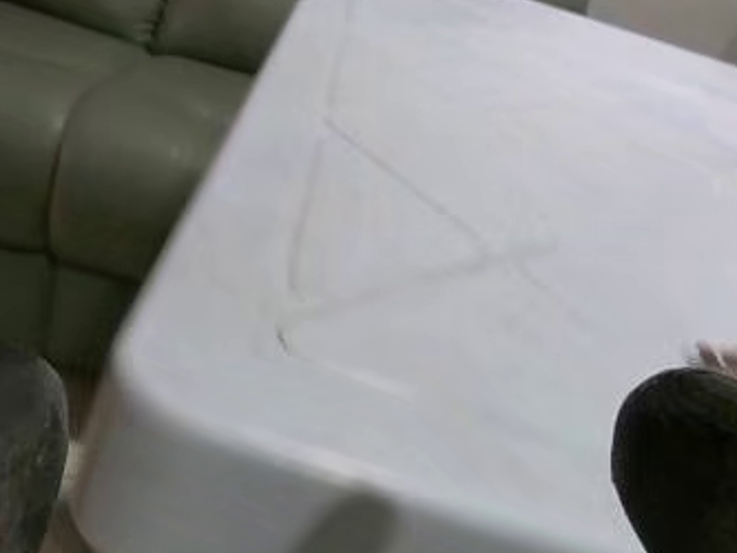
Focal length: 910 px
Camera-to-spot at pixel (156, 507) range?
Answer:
Approximately 17.3 centimeters.
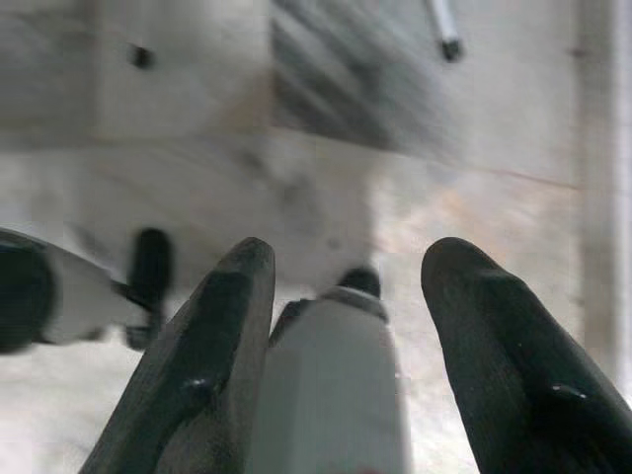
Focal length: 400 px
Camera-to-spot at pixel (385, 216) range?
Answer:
Approximately 62.8 centimeters.
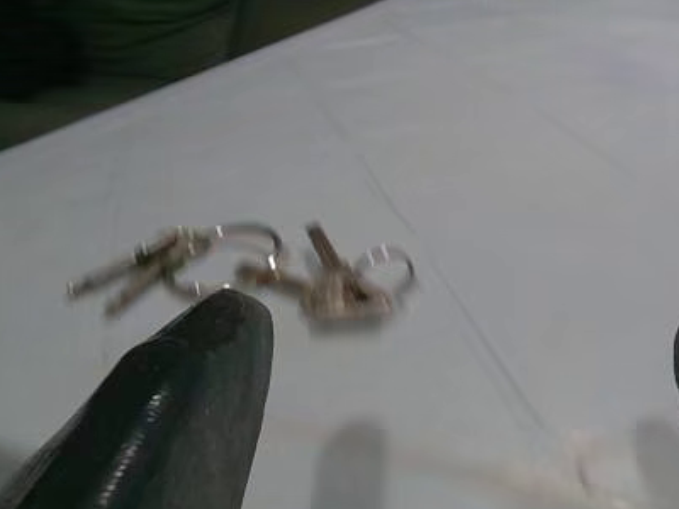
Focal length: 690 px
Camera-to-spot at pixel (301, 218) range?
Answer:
Approximately 27.9 centimeters.
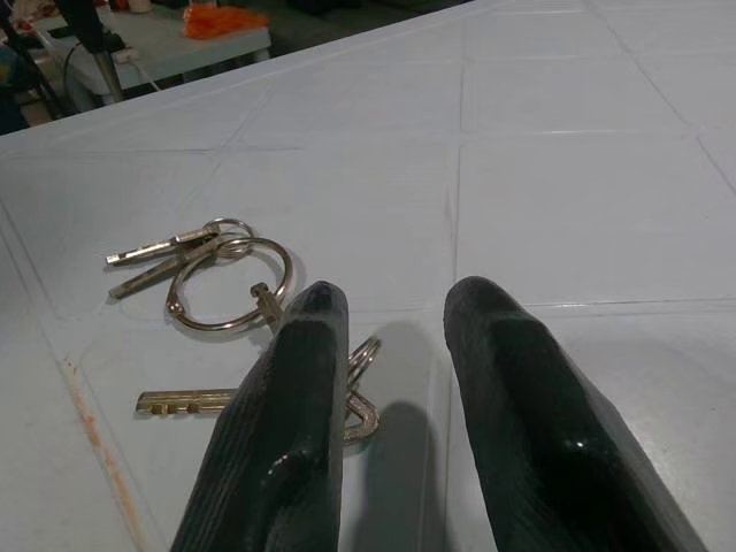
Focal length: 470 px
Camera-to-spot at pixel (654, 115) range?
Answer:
Approximately 23.7 centimeters.
